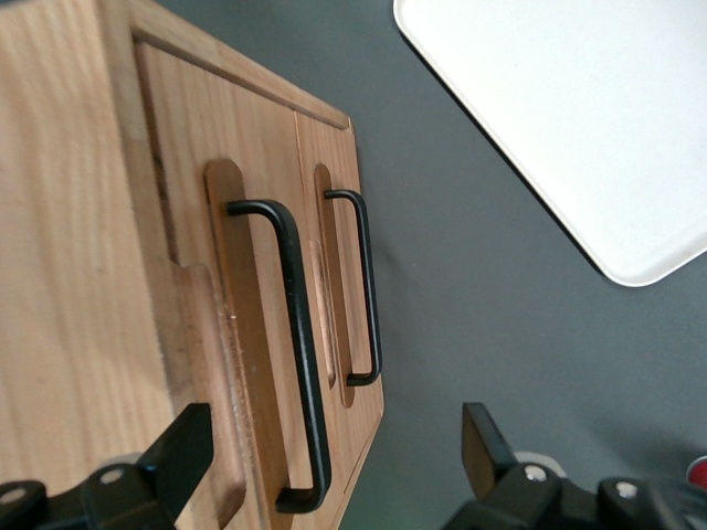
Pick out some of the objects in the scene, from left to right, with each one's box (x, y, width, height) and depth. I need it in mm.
- wooden cabinet: [0, 0, 383, 529]; 175 mm
- white tray: [394, 0, 313, 286]; 399 mm

